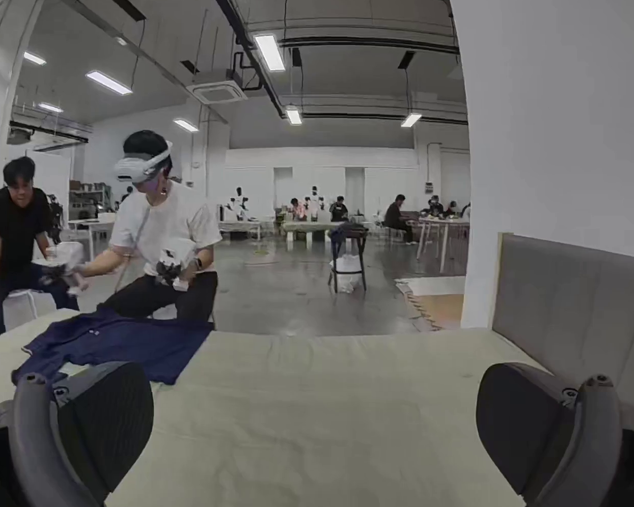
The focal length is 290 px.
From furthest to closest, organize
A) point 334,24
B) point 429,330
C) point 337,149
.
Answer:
point 337,149 > point 334,24 > point 429,330

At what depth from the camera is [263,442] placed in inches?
20.01

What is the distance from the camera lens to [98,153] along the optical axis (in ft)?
28.495

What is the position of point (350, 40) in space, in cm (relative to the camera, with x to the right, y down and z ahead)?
(55.4, -341.5, 381.1)

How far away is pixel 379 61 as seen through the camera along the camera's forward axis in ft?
23.441

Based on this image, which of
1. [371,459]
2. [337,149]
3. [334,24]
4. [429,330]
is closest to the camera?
[371,459]

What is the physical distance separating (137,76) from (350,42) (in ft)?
22.980

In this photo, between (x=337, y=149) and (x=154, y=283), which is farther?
(x=337, y=149)

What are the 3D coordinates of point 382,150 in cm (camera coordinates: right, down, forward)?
(204.6, -319.7, 849.7)

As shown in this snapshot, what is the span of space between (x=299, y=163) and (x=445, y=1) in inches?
237.65

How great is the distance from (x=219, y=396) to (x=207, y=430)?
0.429 feet

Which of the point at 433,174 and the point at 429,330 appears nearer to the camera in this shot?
the point at 429,330

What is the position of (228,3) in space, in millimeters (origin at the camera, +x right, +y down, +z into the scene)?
(-1167, -3233, 2694)

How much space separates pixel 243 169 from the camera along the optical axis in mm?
8505

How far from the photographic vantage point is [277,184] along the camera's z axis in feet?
28.144

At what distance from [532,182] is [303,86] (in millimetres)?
9656

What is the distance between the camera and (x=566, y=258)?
2.040ft

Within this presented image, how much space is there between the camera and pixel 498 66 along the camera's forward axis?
3.160ft

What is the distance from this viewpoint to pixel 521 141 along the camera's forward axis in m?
0.931

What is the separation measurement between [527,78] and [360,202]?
799.0 centimetres

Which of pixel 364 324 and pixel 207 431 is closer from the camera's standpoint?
pixel 207 431

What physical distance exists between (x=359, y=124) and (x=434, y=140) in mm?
2542

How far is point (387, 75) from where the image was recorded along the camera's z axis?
26.145ft
